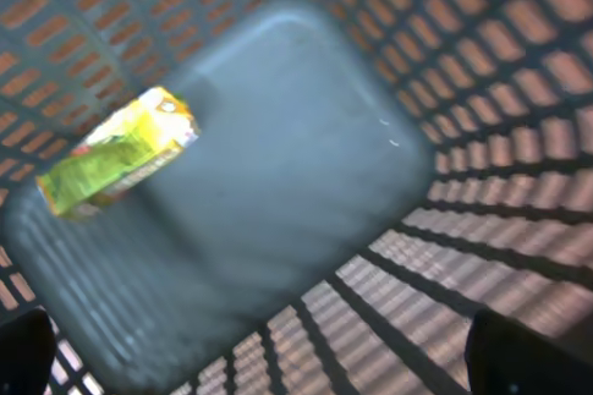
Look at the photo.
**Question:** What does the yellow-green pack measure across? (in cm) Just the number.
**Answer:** 5.8

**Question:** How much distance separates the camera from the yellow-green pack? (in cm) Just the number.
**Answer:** 31.3

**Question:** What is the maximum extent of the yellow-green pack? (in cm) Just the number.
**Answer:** 13.1

